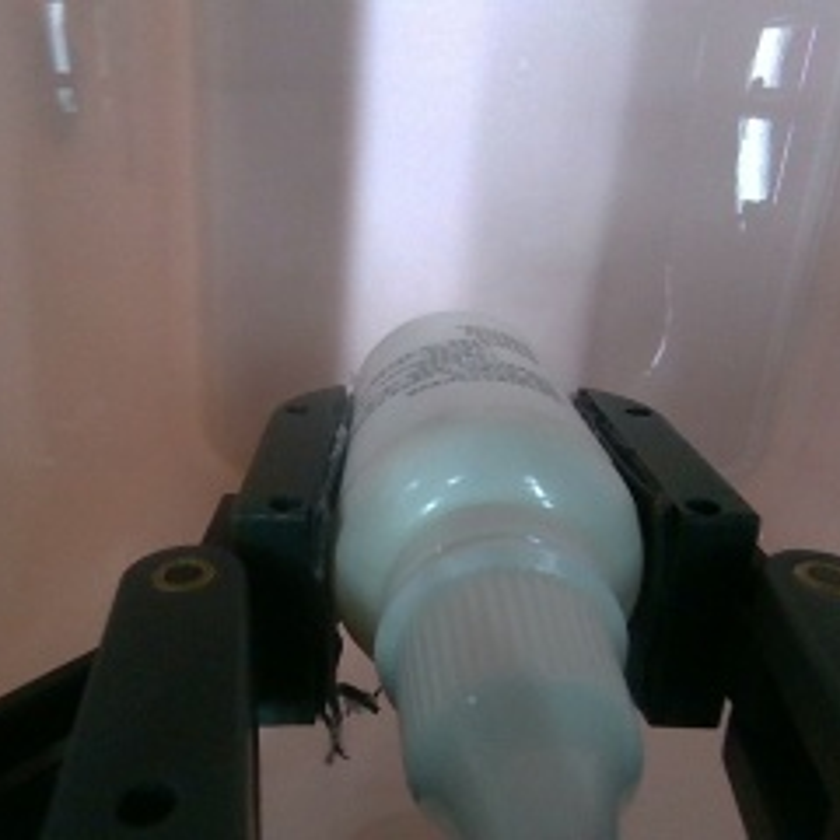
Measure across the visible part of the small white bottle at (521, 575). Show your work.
Physical size ≈ 3.1 cm
Endpoints: (337, 575), (638, 575)
Size in the image = 638 - 337 = 301 px
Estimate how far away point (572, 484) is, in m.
0.075
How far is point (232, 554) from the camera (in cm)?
7.7
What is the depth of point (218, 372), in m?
0.189
